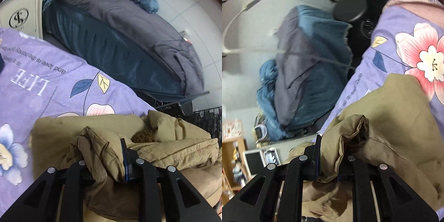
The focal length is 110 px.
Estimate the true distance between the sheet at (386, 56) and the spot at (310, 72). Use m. 0.383
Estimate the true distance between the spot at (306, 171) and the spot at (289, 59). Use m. 0.509
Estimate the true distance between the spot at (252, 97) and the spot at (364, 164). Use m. 2.138
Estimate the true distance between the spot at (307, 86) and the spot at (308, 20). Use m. 0.358
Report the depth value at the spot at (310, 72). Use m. 0.467
